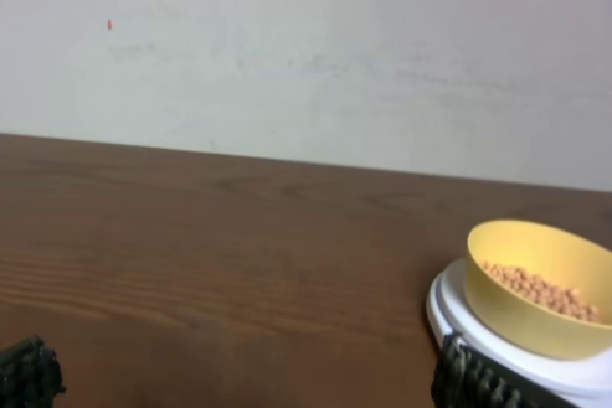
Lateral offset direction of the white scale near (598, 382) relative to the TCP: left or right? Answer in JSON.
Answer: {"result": "right"}
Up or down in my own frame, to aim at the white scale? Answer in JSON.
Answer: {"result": "down"}
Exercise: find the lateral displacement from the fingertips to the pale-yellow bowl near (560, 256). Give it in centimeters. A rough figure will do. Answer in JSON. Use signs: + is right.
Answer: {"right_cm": 25}
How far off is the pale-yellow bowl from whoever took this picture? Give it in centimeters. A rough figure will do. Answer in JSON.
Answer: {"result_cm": 32}
